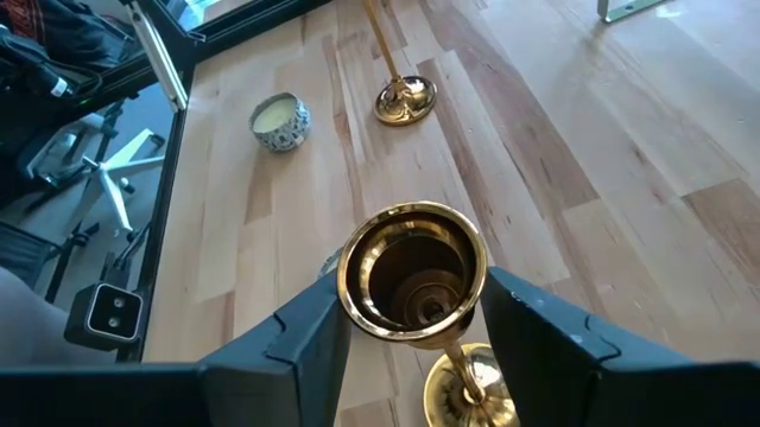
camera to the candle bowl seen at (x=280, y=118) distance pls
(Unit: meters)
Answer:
0.406 meters.
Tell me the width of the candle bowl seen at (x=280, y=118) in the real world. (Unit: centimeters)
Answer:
6.1 centimeters.
